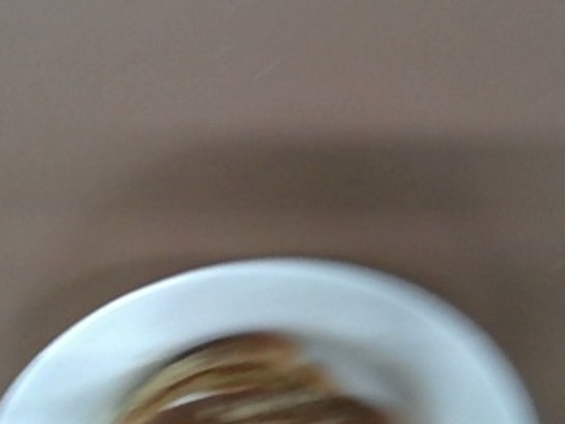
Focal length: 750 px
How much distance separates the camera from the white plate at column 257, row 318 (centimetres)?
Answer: ~28.0 cm
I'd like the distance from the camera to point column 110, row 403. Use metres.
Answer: ~0.291 m
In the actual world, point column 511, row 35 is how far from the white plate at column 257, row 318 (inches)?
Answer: ~5.7 in
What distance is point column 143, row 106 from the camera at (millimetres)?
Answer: ~280 mm
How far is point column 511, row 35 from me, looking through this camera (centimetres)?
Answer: ~28.3 cm
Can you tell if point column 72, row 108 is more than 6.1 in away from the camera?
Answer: Yes
